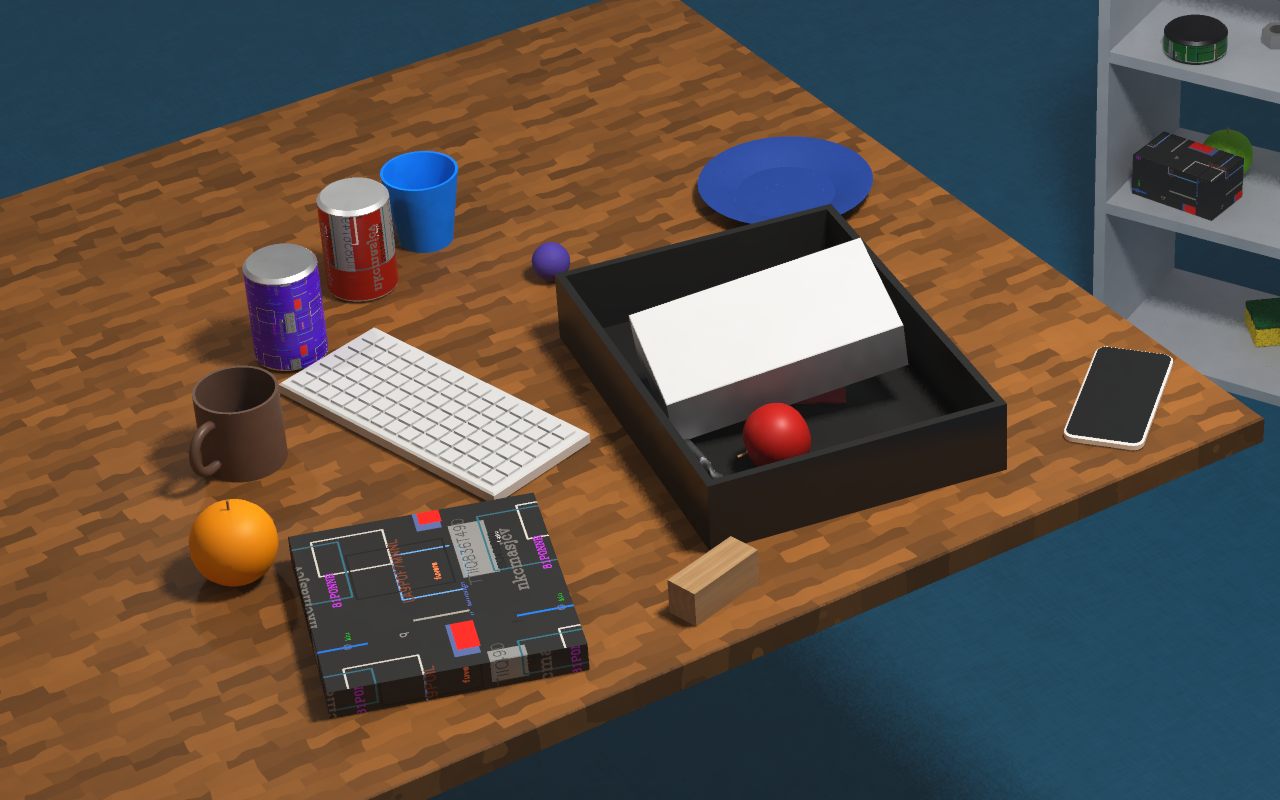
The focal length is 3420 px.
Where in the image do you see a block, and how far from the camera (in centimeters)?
(713, 581), 303.4 centimeters

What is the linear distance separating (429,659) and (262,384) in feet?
1.423

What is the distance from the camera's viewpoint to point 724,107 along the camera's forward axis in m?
3.808

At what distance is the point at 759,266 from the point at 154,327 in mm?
621

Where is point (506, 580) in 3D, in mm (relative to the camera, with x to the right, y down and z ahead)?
(-119, 161, 3062)

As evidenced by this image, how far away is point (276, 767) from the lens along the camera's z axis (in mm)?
2913

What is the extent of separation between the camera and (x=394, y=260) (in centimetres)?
351.6

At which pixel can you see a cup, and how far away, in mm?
[422, 199], 3540 mm

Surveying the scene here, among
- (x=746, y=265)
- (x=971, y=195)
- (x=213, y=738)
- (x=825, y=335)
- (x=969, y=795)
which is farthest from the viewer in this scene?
(x=971, y=195)

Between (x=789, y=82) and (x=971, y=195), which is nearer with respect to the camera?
(x=789, y=82)

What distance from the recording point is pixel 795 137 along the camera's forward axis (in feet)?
12.162

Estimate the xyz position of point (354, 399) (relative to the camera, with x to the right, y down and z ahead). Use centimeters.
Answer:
(-27.9, 0.0, 334.4)

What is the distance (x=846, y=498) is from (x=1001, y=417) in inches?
6.46

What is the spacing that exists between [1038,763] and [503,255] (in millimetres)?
1055

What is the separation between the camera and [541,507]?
3.202m

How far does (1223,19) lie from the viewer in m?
4.683

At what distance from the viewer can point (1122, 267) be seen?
16.005 ft

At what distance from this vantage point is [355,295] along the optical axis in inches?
138.06

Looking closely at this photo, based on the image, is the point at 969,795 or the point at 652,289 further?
the point at 969,795
